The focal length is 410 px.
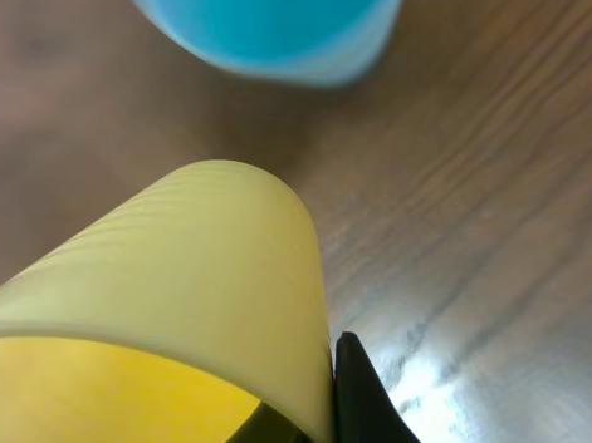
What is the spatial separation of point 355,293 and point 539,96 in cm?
11.7

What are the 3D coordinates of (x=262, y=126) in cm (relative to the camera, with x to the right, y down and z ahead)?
(-1.5, -4.4, 19.1)

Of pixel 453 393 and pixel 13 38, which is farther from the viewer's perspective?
pixel 13 38

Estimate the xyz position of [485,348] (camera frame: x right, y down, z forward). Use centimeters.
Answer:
(8.8, 5.9, 18.2)

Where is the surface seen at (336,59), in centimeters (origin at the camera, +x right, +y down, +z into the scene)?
(1.8, -7.1, 17.8)

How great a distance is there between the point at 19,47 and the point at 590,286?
29.5cm

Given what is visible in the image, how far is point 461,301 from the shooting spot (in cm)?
18.1

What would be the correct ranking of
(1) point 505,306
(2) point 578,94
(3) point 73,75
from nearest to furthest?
1. (2) point 578,94
2. (1) point 505,306
3. (3) point 73,75

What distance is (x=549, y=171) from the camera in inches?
6.45

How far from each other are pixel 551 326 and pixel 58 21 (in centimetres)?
27.5

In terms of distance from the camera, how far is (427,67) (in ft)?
0.555

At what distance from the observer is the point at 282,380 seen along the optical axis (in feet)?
0.228

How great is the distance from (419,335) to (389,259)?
3.9 centimetres

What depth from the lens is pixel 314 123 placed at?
0.606 ft

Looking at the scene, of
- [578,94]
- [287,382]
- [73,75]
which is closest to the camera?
[287,382]

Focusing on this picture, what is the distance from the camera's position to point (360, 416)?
0.061 m

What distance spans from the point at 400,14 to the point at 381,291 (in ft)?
0.403

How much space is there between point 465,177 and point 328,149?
0.202ft

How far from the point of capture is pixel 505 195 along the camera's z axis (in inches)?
6.68

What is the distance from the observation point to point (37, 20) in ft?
0.687

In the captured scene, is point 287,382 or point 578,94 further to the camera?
point 578,94

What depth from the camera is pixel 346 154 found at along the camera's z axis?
7.23 inches

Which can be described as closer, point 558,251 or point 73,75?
point 558,251
